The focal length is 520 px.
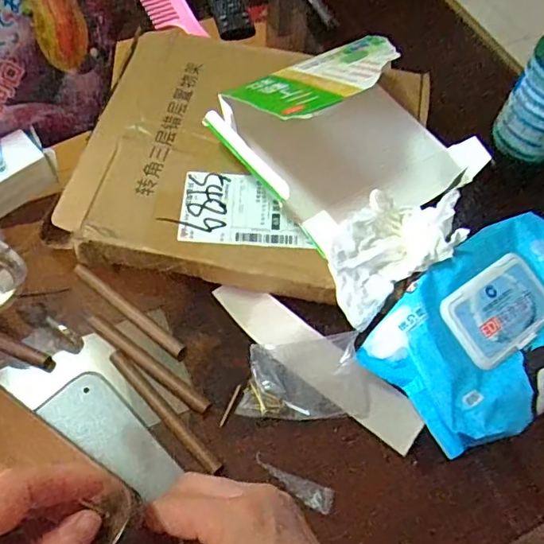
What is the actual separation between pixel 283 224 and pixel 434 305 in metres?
0.147

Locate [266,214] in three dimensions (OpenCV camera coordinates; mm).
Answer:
(-5, -52, 471)

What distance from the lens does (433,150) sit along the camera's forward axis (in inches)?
19.94

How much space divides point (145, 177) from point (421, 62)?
48.4 cm

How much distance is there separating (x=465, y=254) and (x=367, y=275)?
0.265 ft

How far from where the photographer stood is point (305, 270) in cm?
44.8

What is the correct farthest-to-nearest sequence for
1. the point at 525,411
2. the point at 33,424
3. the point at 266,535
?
the point at 525,411 > the point at 33,424 > the point at 266,535

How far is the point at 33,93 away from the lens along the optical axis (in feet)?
1.651

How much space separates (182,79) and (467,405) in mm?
418

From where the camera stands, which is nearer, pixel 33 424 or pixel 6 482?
pixel 6 482

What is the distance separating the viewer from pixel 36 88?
50.3 centimetres

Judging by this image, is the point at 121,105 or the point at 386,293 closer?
the point at 386,293

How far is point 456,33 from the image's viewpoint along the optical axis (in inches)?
27.39

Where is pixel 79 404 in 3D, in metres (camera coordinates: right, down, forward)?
(-0.153, 0.105, 0.415)

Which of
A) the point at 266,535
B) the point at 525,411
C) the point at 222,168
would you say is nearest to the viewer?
the point at 266,535

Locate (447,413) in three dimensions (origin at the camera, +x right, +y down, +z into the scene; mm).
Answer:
(126, 102, 378)

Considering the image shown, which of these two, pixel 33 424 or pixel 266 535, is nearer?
pixel 266 535

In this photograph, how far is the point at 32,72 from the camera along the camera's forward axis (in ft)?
1.624

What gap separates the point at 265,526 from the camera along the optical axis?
0.253 metres

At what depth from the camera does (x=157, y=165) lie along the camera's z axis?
0.491 meters

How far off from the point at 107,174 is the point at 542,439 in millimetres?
632

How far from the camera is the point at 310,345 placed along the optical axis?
1.409 feet

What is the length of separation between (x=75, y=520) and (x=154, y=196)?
0.305m
